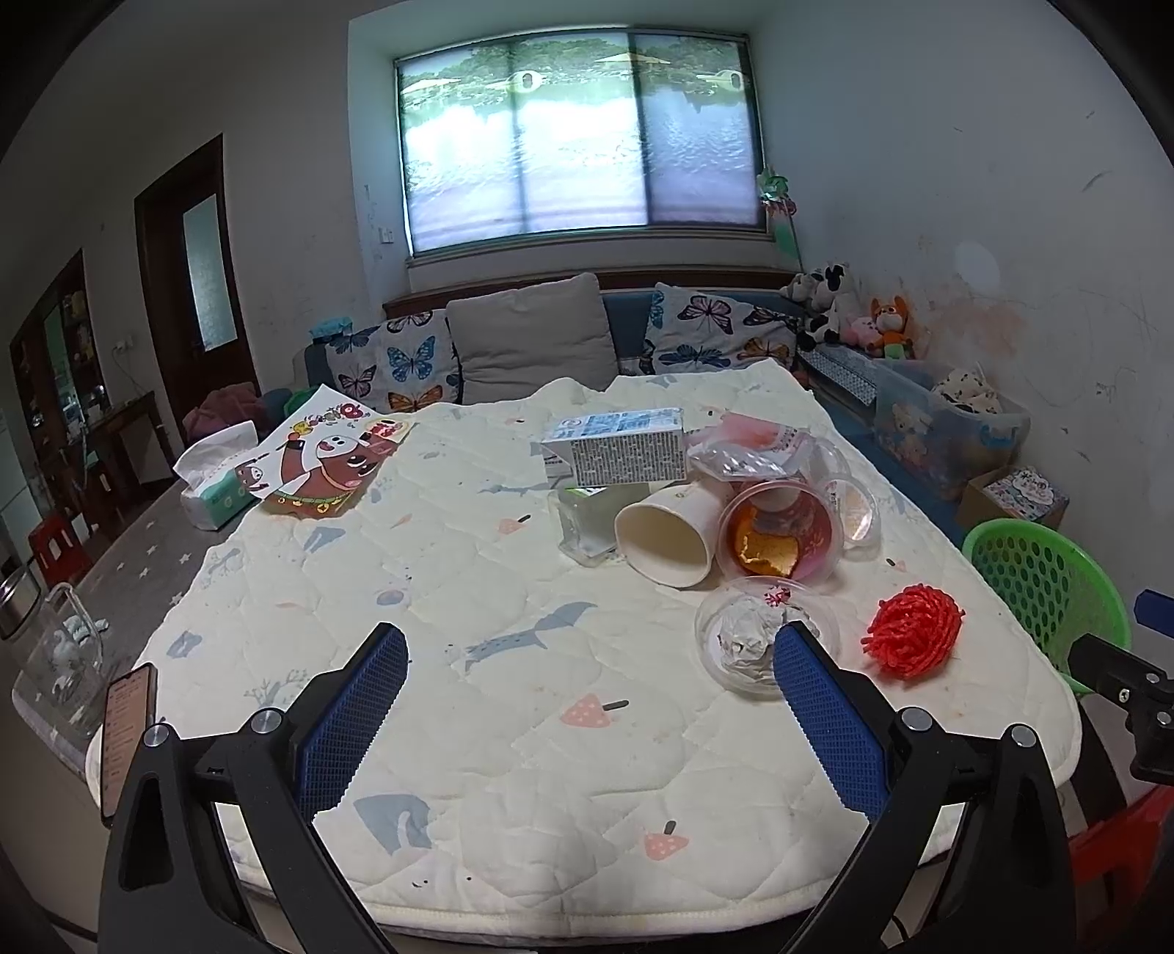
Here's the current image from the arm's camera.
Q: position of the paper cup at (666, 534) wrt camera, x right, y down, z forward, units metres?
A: (0.058, 0.025, 0.316)
